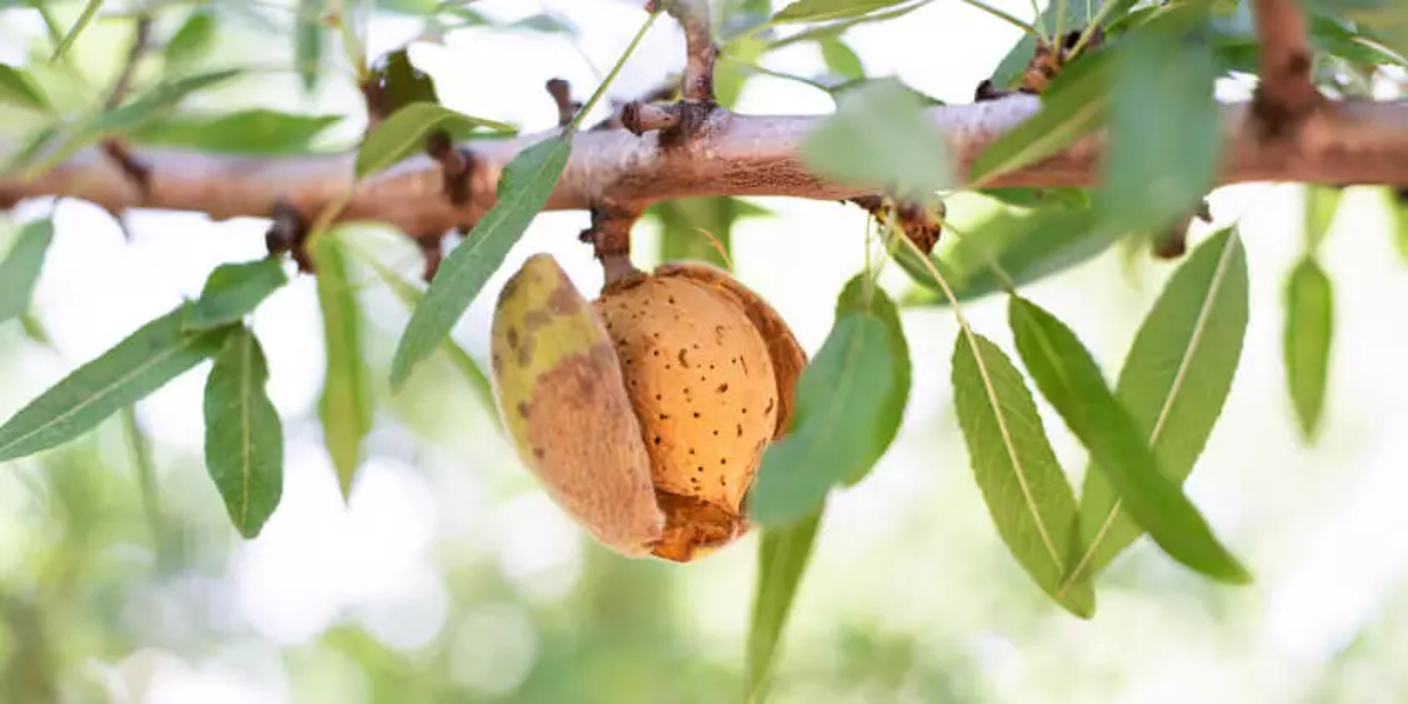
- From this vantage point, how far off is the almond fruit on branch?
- Around 26.2 centimetres
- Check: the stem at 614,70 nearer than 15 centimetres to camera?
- No
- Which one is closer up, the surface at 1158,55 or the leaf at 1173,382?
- The surface at 1158,55
